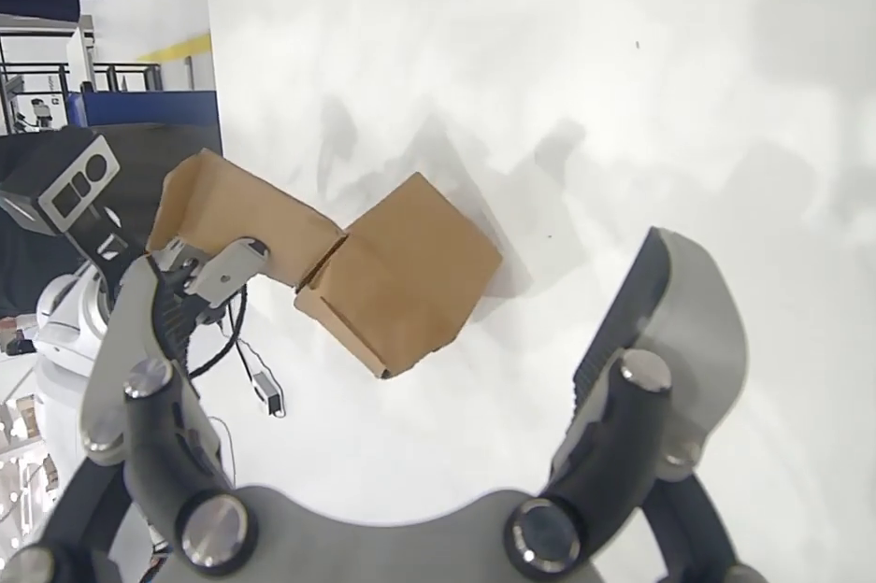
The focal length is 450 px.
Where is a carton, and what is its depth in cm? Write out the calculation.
Location: (395, 282)
Endpoints: (189, 158), (469, 314)
Apparent size = √((469 − 189)² + (314 − 158)²) = 321 px
Physical size ≈ 19.6 cm
Distance = focal length × physical size / apparent size = 450 × 19.6 / 321 = 27.5 cm
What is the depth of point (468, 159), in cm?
30.3
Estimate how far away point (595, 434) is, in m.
0.068
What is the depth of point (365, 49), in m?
0.367
